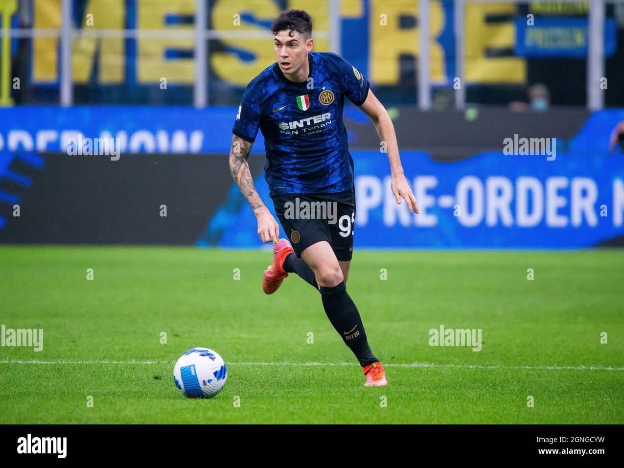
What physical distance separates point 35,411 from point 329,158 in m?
2.48

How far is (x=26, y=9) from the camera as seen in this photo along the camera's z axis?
19.9 m

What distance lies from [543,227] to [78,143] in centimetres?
767

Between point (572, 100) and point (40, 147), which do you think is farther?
point (572, 100)

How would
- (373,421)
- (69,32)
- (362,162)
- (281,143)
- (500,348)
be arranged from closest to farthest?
1. (373,421)
2. (281,143)
3. (500,348)
4. (362,162)
5. (69,32)

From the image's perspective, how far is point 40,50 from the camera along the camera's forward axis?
19.9 meters

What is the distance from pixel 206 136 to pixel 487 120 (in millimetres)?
4657

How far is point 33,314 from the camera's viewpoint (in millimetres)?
9622

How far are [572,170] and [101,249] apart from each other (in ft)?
25.3

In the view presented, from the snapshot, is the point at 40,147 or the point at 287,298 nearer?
the point at 287,298

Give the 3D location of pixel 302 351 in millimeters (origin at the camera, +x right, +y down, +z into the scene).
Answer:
(-78, 931, 7891)

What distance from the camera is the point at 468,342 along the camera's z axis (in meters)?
8.42

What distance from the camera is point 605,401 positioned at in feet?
19.8

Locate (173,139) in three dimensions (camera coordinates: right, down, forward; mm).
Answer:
(-2291, -1561, 16372)

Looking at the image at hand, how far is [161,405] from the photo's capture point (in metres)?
5.71

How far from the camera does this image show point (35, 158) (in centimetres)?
1587

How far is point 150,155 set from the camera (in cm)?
1601

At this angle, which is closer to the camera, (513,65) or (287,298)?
(287,298)

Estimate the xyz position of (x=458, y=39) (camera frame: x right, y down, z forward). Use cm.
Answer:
(300, -399, 2036)

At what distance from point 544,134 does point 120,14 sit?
9016 mm

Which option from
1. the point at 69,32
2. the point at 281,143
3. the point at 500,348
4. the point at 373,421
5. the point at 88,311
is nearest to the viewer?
the point at 373,421

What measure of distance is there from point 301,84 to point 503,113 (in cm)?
1057

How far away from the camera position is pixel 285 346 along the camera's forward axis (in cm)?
809
